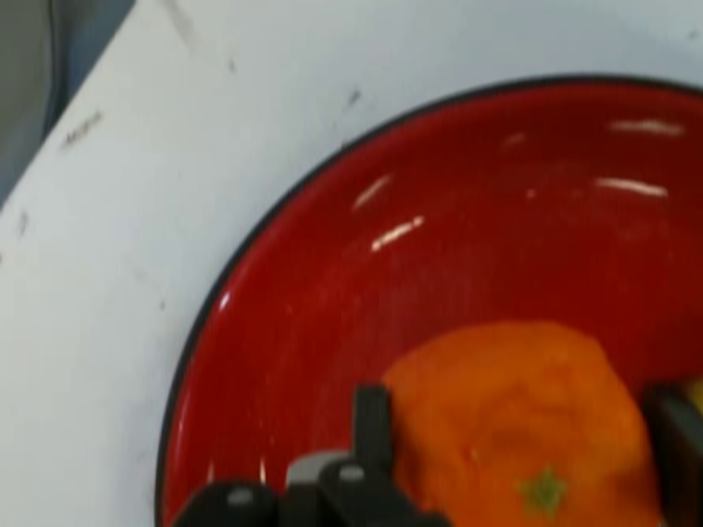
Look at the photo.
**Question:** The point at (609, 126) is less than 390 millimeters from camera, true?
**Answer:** yep

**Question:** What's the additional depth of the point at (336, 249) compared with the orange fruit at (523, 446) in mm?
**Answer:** 167

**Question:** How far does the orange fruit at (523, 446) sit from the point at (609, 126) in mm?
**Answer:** 178

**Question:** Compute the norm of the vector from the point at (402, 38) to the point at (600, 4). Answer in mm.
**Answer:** 71

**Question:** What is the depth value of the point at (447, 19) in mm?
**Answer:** 351

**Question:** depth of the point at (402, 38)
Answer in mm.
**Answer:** 352

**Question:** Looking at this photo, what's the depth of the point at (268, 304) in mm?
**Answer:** 325

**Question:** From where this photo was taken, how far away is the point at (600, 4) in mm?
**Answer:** 342

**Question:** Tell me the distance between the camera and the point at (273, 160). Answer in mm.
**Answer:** 350

